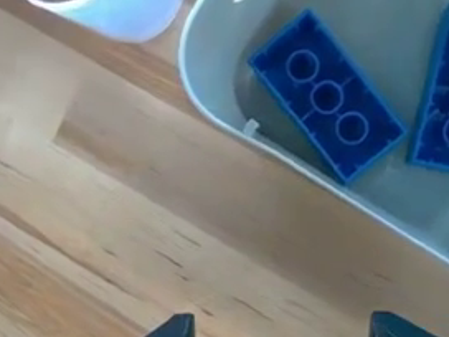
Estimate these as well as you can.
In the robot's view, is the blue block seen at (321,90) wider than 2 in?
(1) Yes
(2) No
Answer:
2
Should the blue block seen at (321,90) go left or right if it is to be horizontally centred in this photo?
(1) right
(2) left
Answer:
2
